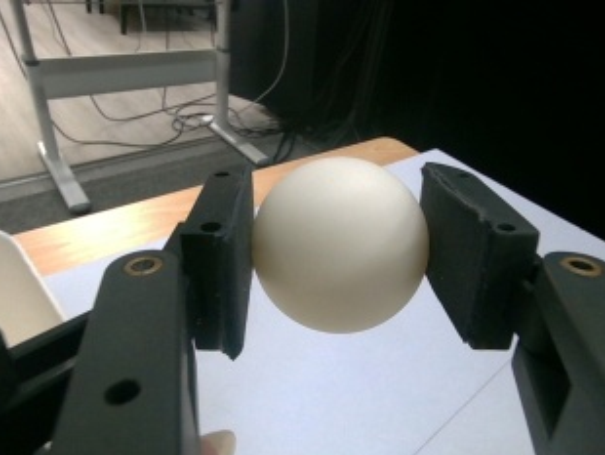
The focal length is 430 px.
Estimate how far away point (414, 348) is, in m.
0.369
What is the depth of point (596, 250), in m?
0.542
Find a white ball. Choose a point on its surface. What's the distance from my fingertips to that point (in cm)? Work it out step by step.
Where the fingertips would meet: pixel (328, 215), depth ≈ 10.8 cm
White ball: pixel (340, 229), depth ≈ 10.1 cm
Ahead = object depth - fingertip depth = 10.1 - 10.8 = -0.7 cm
Right of the fingertips ≈ 0.3 cm
Down from the fingertips ≈ 0.3 cm
Distance = sqrt(ahead^2 + right^2 + down^2) = sqrt((-0.7)^2 + 0.3^2 + 0.3^2) = 0.8 cm
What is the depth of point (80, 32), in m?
3.215
